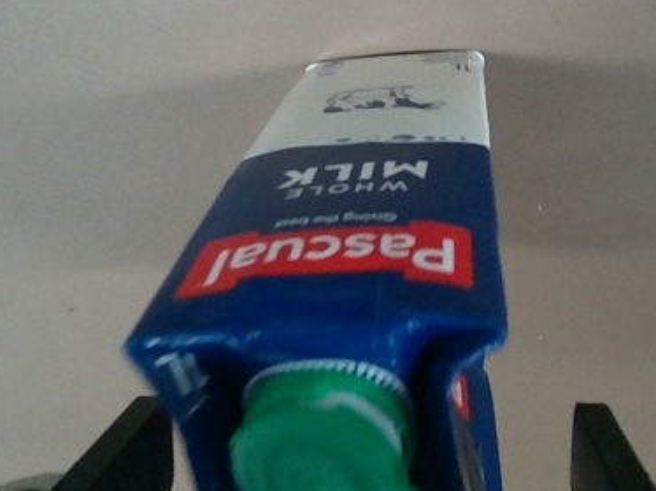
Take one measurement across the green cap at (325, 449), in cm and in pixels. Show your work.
Actual size ≈ 2.8 cm
Endpoints: (239, 429), (406, 468)
Apparent size = √((406 − 239)² + (468 − 429)²) = 171 px
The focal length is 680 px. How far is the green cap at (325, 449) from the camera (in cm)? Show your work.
Depth = focal length × actual size / apparent size = 680 × 2.8 / 171 = 11.1 cm
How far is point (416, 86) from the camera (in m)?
0.230
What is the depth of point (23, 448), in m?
0.379
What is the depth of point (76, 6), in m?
0.274
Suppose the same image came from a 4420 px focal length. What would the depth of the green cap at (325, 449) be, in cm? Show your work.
Depth = focal length × actual size / apparent size = 4420 × 2.8 / 171 = 72.4 cm
